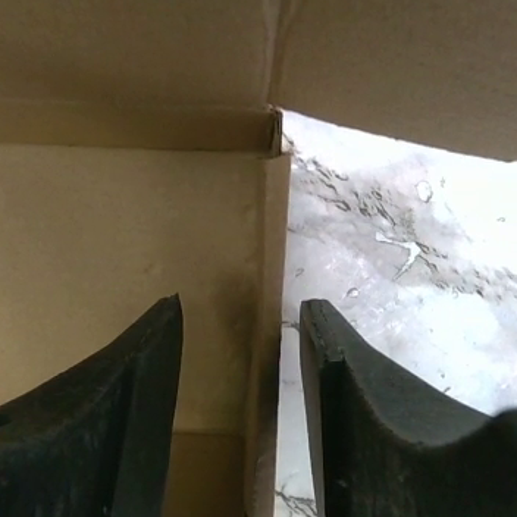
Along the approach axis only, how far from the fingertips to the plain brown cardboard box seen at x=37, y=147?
About 0.050 m.
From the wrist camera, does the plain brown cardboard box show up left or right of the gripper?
From what I can see, left.
